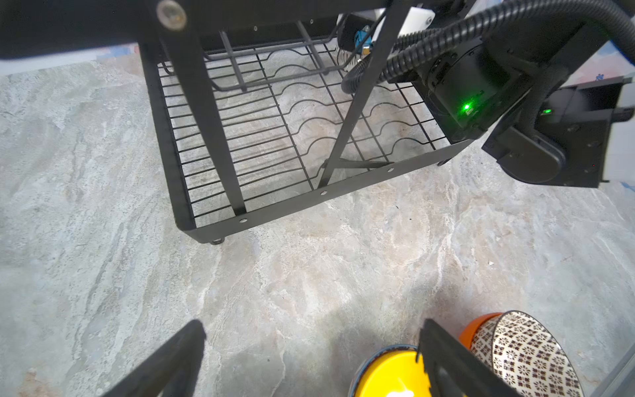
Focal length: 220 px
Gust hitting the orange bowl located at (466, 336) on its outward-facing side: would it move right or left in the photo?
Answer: left
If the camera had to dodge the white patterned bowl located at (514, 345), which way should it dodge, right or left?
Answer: left
